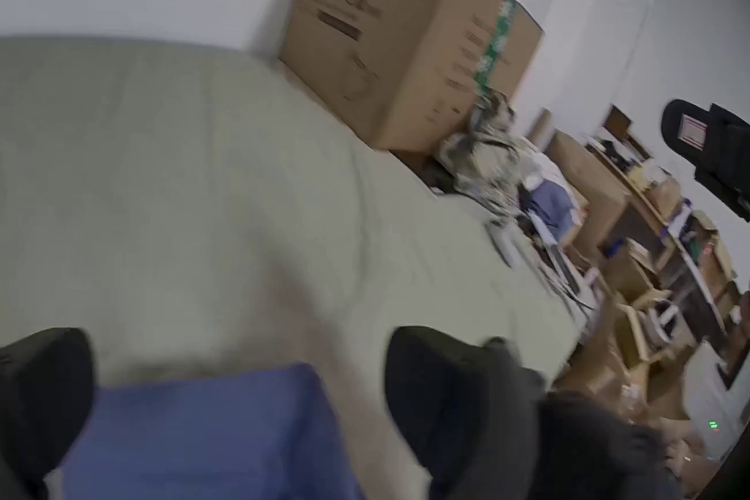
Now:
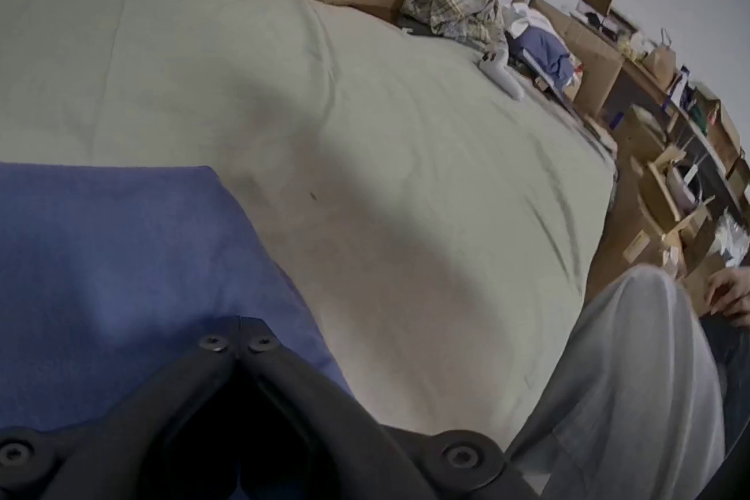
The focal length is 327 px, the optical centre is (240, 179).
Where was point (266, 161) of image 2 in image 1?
[324, 345]
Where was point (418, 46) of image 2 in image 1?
[442, 211]
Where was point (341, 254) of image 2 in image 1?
[359, 411]
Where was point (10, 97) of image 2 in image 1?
[132, 243]
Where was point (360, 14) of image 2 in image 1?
[401, 168]
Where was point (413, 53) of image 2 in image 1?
[437, 223]
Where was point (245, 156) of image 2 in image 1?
[312, 340]
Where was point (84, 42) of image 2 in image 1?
[184, 186]
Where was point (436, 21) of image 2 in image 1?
[462, 180]
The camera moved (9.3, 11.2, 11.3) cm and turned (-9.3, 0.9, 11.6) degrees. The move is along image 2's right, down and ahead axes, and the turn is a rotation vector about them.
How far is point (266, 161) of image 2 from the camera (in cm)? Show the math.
In image 1: (324, 345)
Lens distortion: too large to triangulate
Estimated depth ≈ 21.7 cm
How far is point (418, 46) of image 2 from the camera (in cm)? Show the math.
In image 1: (442, 211)
Lens distortion: too large to triangulate
Estimated depth ≈ 47.0 cm
